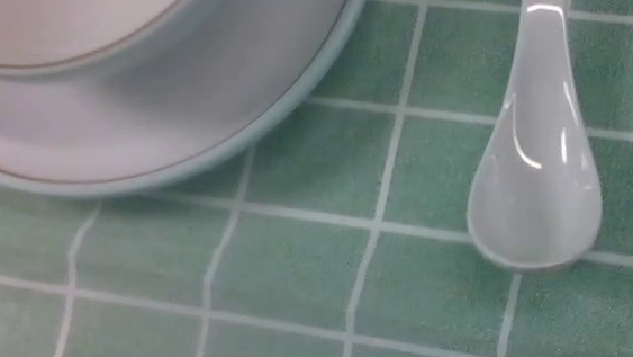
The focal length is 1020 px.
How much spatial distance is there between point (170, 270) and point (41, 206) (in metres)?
0.053

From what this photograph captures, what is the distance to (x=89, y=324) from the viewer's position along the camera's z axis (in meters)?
0.339

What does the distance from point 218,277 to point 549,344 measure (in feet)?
0.350

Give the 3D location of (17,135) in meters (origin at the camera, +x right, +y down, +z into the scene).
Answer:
(-0.097, -0.014, 0.358)

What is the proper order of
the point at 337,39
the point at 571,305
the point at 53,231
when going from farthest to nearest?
1. the point at 53,231
2. the point at 337,39
3. the point at 571,305

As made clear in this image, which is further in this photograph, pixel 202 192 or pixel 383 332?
pixel 202 192

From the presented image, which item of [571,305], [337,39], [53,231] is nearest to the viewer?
[571,305]

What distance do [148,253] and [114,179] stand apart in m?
0.026

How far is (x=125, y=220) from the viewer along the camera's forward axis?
1.135ft

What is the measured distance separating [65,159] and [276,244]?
7.5 centimetres

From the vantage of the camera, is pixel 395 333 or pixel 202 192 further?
pixel 202 192

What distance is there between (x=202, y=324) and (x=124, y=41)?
89 mm

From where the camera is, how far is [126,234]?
0.344 m

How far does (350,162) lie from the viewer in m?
0.327

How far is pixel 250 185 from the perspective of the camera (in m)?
0.336

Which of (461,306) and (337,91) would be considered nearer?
(461,306)

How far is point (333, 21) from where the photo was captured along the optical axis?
1.063 ft

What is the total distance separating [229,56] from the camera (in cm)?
34.5

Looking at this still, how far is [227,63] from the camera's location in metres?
0.344

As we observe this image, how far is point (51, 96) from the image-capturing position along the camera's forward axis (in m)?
0.360

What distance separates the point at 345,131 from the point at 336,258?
42mm

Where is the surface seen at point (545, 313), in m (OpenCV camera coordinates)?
(0.067, 0.040, 0.293)

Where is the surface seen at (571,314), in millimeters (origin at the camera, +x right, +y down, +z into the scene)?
(74, 40, 290)
